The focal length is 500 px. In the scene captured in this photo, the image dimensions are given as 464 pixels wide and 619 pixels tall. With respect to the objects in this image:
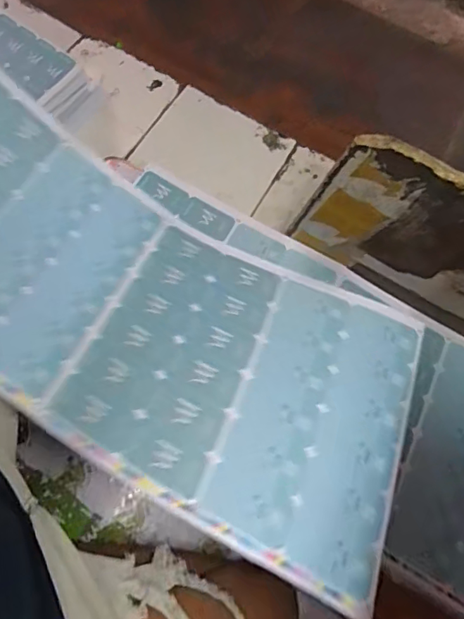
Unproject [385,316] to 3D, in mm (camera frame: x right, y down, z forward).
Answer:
(212, 2, 758)

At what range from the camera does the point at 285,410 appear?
26.09 inches

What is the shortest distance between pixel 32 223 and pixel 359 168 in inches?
17.83

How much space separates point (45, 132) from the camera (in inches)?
26.77

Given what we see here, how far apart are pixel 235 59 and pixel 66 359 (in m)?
1.139

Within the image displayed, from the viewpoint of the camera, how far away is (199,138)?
1118mm

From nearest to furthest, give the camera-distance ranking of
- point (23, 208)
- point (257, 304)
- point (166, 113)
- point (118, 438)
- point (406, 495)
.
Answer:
1. point (118, 438)
2. point (23, 208)
3. point (257, 304)
4. point (406, 495)
5. point (166, 113)

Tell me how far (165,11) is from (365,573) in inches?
60.16

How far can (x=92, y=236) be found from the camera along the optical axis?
0.691 metres

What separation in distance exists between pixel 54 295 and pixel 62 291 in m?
0.013

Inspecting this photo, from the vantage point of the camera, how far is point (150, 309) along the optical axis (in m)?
0.684

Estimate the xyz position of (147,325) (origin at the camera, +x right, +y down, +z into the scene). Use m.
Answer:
(-0.114, 0.018, 0.672)

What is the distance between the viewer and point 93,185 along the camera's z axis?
0.712 meters

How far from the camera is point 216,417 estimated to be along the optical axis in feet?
2.106

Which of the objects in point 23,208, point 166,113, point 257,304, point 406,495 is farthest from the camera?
point 166,113

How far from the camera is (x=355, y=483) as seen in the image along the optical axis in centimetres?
63.6

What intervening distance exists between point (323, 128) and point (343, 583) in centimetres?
91.4

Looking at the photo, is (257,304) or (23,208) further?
(257,304)

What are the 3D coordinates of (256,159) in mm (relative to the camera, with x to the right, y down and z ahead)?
(56, -344, 1119)

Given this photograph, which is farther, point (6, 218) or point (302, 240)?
point (302, 240)

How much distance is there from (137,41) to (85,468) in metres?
1.318

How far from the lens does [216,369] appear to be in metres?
0.673
